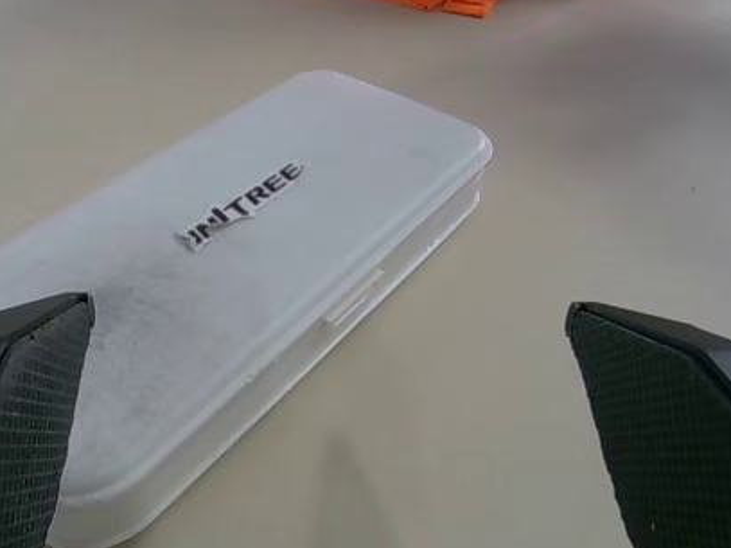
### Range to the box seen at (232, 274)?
The scene depth at the box seen at (232, 274) is 171 millimetres.

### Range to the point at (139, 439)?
The scene depth at the point at (139, 439) is 134 millimetres.

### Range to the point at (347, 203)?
The scene depth at the point at (347, 203) is 198 millimetres.

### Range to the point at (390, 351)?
The scene depth at the point at (390, 351) is 198 millimetres.

